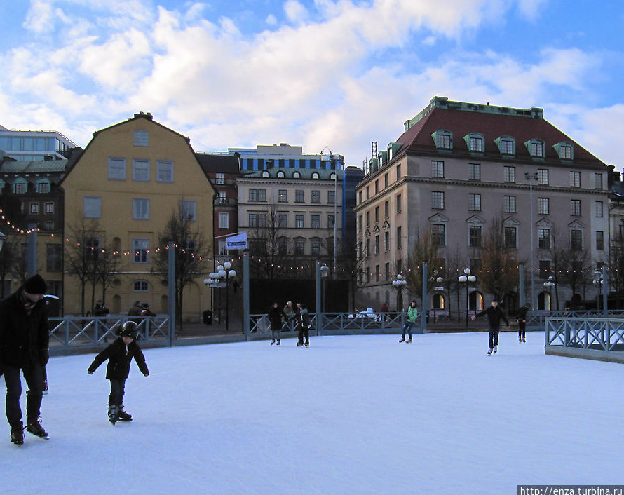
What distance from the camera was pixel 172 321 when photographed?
21537 mm

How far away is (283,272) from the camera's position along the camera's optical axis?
54.5 m

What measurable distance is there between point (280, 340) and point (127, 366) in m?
17.6

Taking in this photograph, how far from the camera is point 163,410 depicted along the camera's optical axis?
8.48m

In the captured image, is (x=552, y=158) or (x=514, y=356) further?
(x=552, y=158)

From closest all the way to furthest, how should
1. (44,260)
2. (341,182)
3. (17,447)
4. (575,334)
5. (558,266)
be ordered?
1. (17,447)
2. (575,334)
3. (44,260)
4. (558,266)
5. (341,182)

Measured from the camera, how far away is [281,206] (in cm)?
7669

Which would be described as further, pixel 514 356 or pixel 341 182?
pixel 341 182

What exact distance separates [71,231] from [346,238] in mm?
43396

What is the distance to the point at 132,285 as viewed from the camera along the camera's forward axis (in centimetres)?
4089

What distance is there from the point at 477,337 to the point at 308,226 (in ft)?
164

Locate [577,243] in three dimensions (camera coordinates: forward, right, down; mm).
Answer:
(61437, 27232, -395)

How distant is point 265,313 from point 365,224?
4183 cm

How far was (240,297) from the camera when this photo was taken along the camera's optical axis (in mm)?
44131

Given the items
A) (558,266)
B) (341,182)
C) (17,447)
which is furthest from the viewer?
(341,182)

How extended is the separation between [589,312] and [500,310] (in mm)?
24093

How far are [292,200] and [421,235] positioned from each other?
25595 millimetres

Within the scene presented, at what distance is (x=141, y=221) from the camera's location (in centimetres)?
4164

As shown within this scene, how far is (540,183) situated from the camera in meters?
61.3

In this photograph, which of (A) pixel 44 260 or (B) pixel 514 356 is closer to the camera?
(B) pixel 514 356

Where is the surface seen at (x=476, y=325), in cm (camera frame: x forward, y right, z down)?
(4102, 1126, 536)

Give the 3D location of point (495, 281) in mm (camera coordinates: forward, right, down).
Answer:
(47577, 14567, 2702)

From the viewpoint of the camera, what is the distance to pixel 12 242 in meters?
35.6
